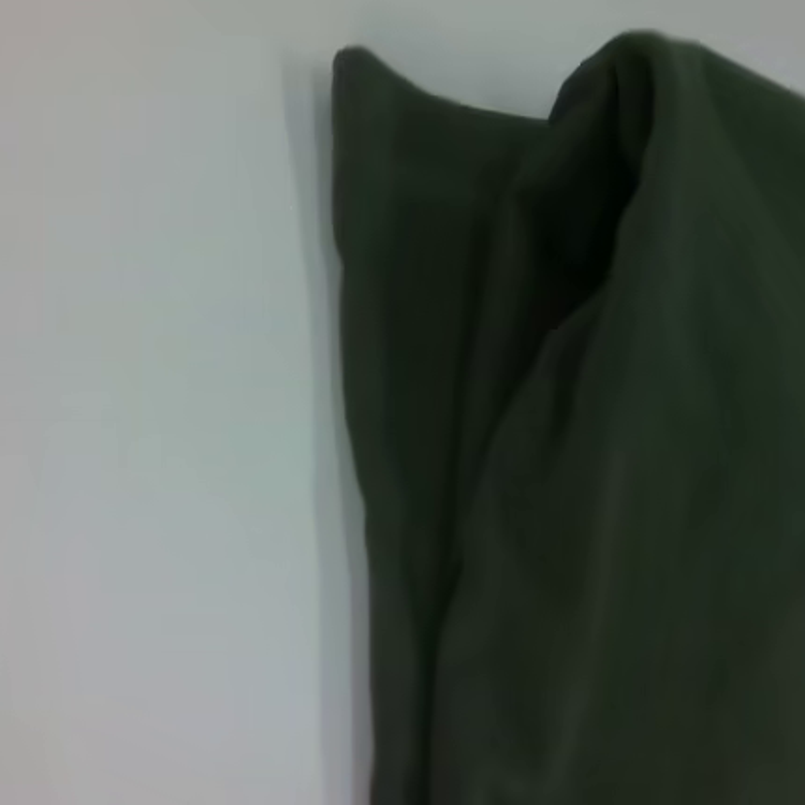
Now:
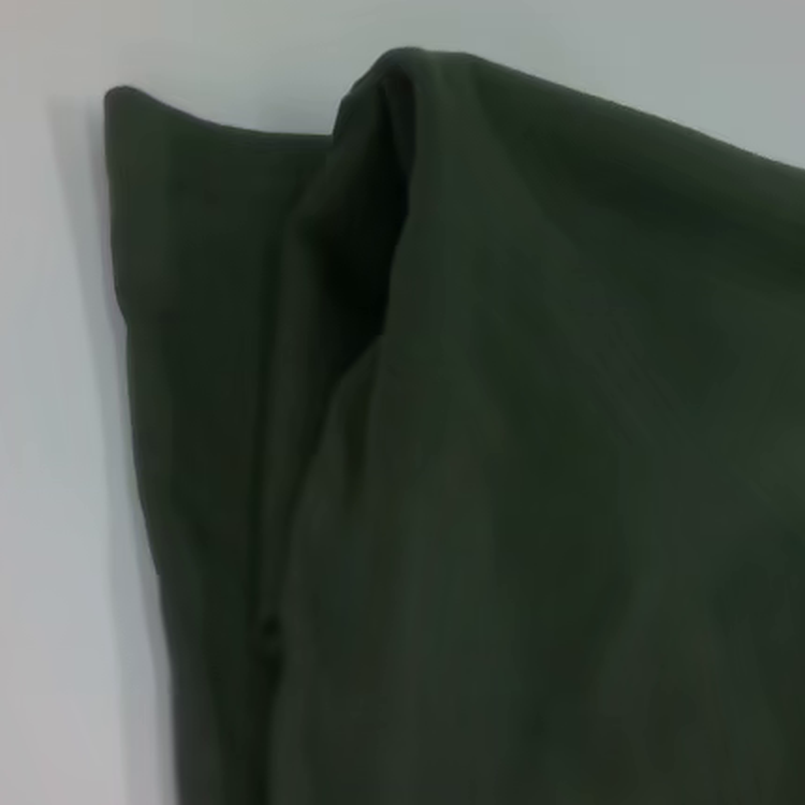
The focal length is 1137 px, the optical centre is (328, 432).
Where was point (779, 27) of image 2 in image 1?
out of view
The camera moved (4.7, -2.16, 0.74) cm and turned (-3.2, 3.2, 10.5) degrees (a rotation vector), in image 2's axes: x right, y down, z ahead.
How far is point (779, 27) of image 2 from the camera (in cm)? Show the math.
Same point in image 1: out of view, so can't triangulate
Depth by eye: about 40.0 cm
